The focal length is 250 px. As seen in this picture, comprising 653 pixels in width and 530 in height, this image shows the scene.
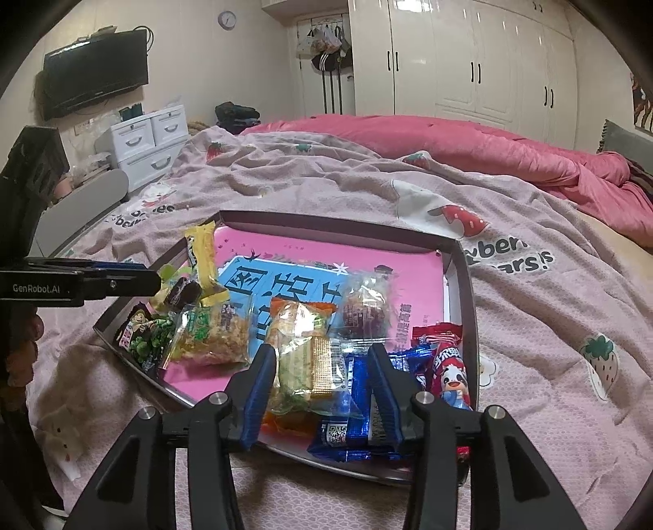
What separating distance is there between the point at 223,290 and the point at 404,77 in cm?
260.0

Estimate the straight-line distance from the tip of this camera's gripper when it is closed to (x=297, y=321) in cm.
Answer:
4.3

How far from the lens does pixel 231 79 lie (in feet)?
5.475

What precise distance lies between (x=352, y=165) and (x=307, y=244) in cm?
28.8

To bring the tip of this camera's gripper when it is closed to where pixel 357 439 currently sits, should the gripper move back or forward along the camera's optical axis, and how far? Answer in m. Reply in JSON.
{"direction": "back", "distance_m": 0.023}

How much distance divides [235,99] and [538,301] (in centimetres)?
268.1

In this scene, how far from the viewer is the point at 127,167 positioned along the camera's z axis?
928mm

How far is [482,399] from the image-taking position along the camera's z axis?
0.136 metres

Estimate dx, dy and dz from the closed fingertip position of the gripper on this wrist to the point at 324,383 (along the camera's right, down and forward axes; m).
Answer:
(-0.001, 0.009, -0.020)

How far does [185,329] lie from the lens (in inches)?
6.38

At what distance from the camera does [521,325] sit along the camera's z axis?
0.551 ft

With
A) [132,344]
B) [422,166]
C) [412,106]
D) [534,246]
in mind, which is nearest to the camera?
[132,344]

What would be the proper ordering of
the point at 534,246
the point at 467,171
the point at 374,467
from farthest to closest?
the point at 467,171, the point at 534,246, the point at 374,467

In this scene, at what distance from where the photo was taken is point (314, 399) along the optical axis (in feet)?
0.350

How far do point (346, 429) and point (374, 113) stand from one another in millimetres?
2691

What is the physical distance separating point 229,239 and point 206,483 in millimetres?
295

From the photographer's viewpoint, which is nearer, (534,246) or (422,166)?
(534,246)

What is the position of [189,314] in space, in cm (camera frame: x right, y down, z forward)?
(-10.2, 2.2, 17.1)

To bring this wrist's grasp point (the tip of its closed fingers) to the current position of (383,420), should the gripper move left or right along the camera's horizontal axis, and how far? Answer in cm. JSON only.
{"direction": "right", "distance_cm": 2.1}

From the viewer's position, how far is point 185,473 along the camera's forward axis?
0.355 ft

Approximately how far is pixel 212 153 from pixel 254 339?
0.643 meters

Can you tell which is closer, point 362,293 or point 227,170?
point 362,293

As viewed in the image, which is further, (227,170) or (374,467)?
(227,170)

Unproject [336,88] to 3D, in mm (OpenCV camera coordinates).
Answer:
(166, -2482, 2434)

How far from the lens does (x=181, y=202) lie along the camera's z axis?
376mm

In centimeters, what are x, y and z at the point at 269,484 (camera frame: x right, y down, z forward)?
(-3.2, 11.6, 10.9)

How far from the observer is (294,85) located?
2537 millimetres
